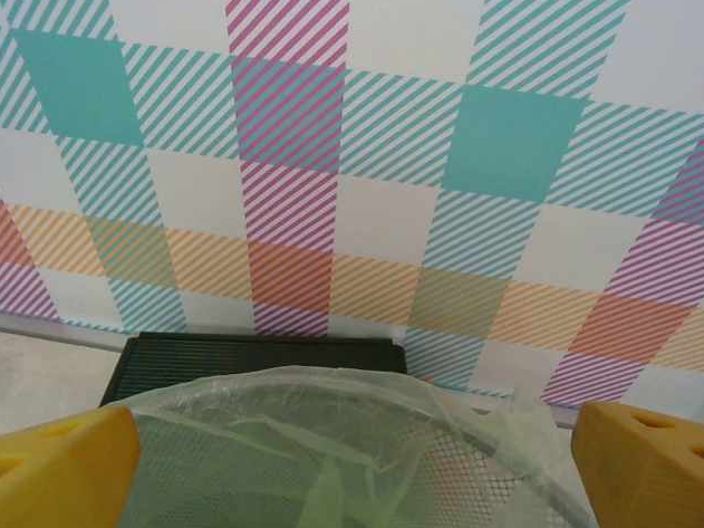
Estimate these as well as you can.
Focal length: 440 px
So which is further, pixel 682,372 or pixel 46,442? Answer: Pixel 682,372.
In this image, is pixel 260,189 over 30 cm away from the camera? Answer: Yes.
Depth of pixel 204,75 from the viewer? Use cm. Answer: 33.6 cm.
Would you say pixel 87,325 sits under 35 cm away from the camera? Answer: No.
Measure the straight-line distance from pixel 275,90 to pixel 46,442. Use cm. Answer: 31.1 cm.
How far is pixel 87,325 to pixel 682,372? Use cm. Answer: 70.7 cm.
